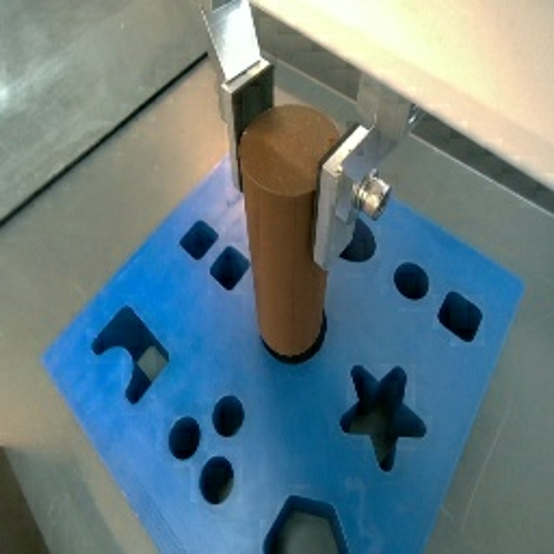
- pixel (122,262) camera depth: 31.0 cm.
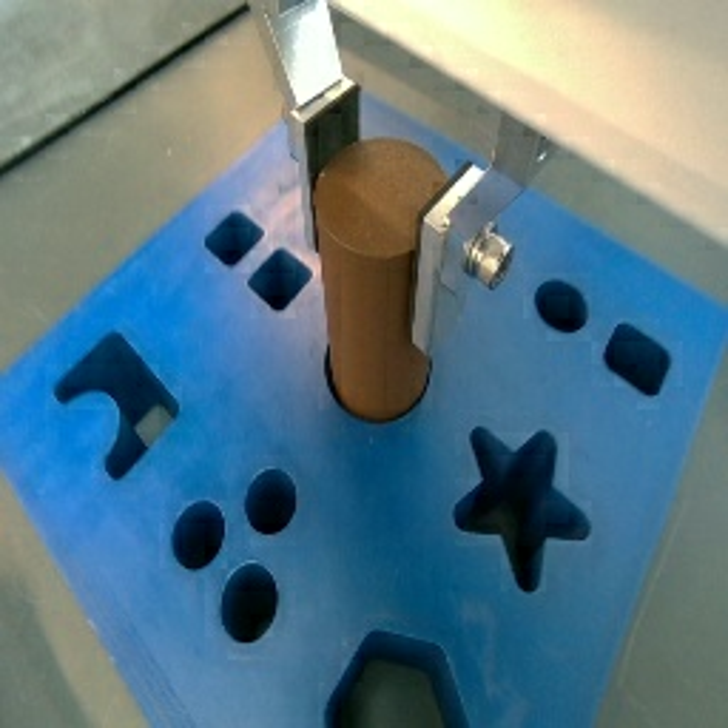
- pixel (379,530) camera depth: 15.1 cm.
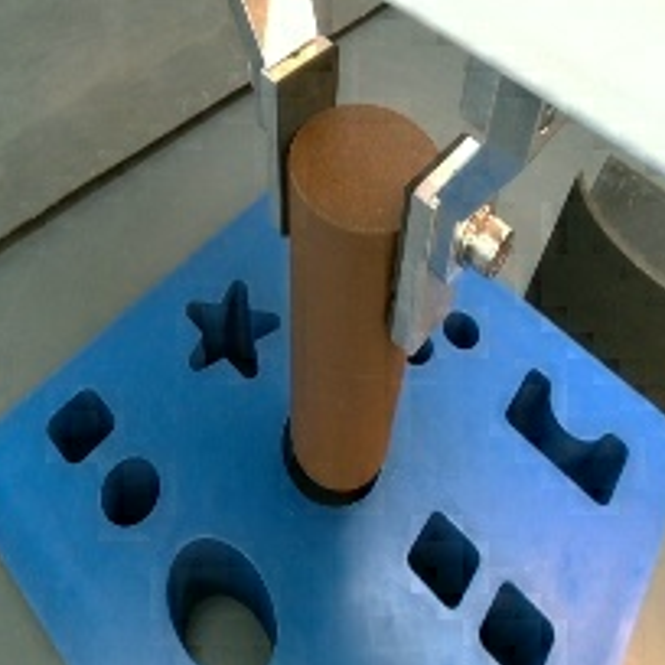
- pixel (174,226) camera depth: 34.2 cm.
